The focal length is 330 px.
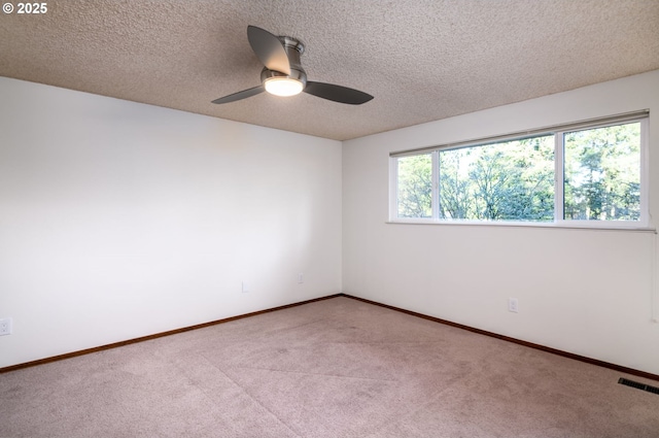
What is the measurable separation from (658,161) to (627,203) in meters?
0.36

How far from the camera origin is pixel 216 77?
8.55ft

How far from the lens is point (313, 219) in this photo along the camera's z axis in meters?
4.69

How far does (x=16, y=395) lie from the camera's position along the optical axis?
2.23m

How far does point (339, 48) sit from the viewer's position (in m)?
2.15

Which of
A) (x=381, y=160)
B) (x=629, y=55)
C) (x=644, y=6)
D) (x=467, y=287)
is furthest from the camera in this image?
(x=381, y=160)

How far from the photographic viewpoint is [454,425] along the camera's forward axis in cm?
193

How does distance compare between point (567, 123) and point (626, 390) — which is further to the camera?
point (567, 123)

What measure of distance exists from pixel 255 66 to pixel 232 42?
0.33m

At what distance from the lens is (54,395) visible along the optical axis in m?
2.23

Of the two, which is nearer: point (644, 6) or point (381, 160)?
point (644, 6)

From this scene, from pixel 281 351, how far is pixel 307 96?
7.48 feet

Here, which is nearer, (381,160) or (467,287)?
(467,287)

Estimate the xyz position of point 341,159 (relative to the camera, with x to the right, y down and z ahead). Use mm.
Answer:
(177, -892, 4996)

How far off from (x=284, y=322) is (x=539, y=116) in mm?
3251

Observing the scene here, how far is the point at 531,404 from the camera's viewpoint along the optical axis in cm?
212

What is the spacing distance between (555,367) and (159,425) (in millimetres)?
2855

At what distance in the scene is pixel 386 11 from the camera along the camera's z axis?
176 cm

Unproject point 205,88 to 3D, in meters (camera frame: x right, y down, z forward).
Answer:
(-1.05, -1.11, 2.83)

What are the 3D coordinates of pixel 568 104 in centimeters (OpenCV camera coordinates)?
(204, -98, 286)

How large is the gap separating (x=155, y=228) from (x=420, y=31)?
289cm

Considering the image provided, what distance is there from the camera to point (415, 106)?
3.31 meters

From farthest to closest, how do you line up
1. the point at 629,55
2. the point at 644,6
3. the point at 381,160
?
the point at 381,160 → the point at 629,55 → the point at 644,6
